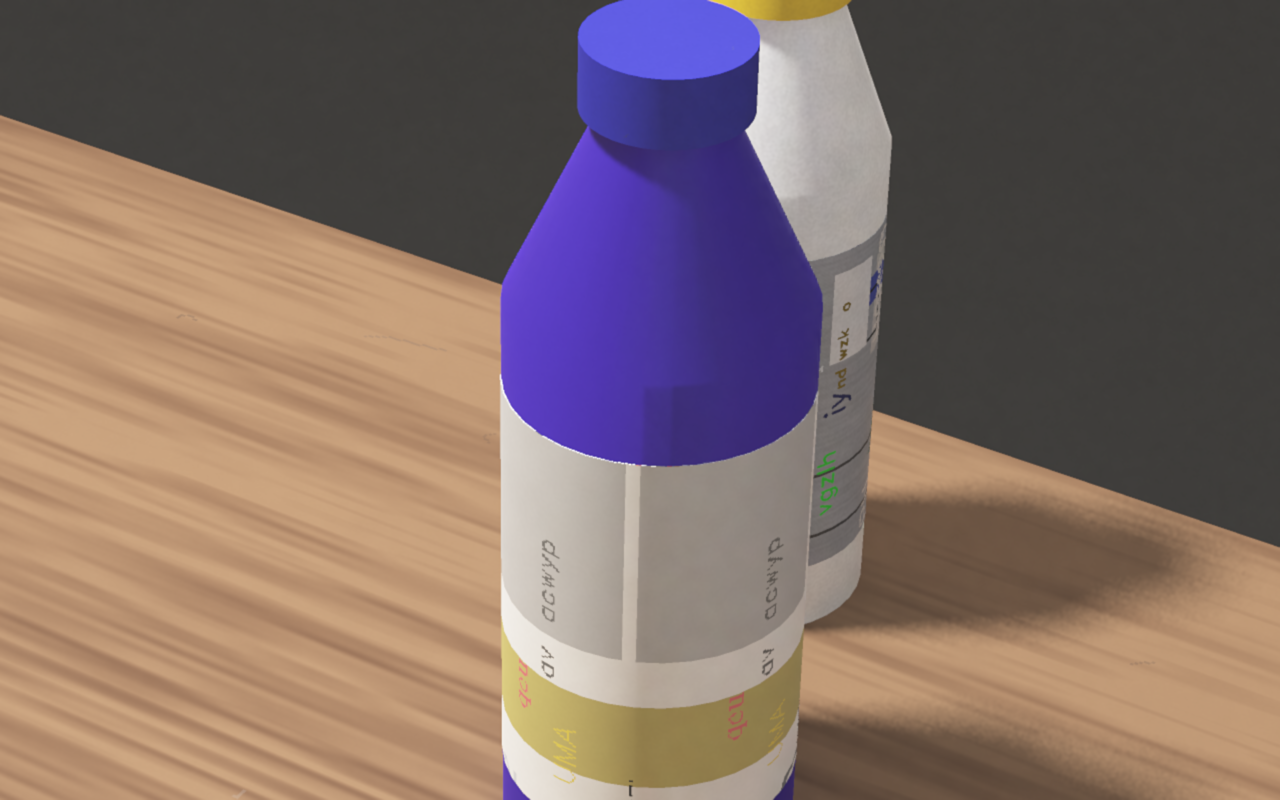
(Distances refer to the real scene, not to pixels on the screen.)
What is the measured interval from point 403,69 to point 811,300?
204.7cm

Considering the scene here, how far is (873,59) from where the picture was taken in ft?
8.526

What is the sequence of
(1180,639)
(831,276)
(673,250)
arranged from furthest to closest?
(1180,639) → (831,276) → (673,250)

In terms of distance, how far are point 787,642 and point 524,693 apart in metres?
0.049

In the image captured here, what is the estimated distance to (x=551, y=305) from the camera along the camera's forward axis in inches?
21.15

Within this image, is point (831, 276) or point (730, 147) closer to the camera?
point (730, 147)

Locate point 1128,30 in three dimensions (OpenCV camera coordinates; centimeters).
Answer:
(40.4, -30.6, 265.1)

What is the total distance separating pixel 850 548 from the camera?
66.6cm

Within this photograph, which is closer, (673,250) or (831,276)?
(673,250)

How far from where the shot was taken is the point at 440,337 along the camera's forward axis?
0.755 m

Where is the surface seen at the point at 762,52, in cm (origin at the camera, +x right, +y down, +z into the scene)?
(2.3, -6.5, 60.0)

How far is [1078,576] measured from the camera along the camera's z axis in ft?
2.237

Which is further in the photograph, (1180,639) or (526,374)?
(1180,639)

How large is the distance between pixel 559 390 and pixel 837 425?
116mm

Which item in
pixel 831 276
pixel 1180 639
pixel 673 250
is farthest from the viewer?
pixel 1180 639

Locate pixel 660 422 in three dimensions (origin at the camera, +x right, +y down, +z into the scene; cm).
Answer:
(0.3, 0.4, 53.6)

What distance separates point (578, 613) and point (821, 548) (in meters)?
0.107

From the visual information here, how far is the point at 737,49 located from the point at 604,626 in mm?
106

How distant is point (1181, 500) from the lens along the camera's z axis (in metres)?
2.092

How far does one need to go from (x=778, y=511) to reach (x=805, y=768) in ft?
0.290

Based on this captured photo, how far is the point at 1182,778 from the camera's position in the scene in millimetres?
628

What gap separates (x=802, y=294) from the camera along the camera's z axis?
0.545 m

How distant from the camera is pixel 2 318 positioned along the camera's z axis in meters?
0.758
